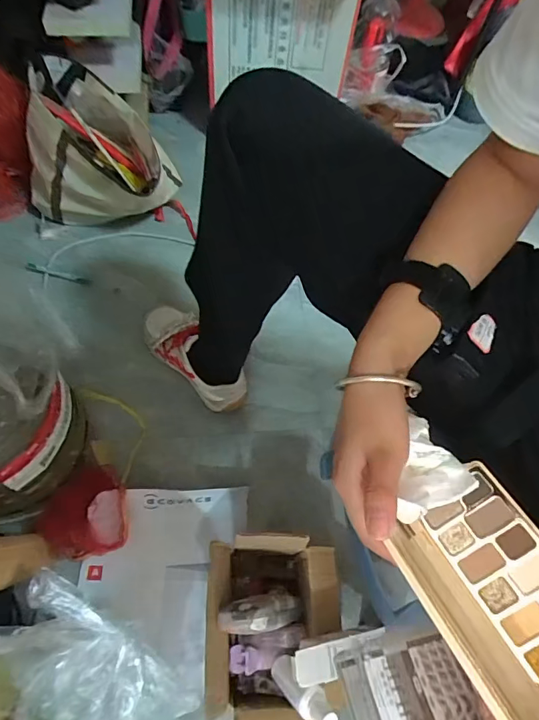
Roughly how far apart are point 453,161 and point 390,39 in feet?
1.195

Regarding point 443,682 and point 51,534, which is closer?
point 443,682

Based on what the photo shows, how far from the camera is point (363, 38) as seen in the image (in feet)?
4.045

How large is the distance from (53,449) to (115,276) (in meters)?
0.434

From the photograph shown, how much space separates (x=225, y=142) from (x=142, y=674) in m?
0.552

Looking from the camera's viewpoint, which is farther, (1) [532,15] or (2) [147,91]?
(2) [147,91]

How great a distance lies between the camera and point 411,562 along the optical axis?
0.987 ft

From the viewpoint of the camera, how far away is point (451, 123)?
1279 mm

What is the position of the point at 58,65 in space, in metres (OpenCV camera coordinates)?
(-0.388, -0.542, 0.809)

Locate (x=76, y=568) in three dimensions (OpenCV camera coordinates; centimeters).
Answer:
(-28.6, 30.8, 65.2)

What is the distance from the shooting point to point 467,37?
128.8 cm

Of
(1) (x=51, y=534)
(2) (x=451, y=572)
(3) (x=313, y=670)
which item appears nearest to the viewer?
(2) (x=451, y=572)

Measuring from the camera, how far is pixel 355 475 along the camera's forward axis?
28.7 centimetres

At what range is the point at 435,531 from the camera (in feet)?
0.975

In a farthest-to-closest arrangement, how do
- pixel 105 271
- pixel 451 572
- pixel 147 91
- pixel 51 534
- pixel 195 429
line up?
pixel 147 91
pixel 105 271
pixel 195 429
pixel 51 534
pixel 451 572

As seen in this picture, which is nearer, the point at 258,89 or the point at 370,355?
the point at 370,355

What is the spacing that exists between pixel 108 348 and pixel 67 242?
0.914 ft

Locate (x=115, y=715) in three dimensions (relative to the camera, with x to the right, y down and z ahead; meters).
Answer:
(-0.147, 0.339, 0.419)

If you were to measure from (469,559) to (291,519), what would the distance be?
46.6cm

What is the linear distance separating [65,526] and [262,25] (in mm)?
999

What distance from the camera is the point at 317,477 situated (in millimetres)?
753

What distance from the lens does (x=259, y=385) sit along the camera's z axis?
2.701 ft

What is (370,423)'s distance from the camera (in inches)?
11.12
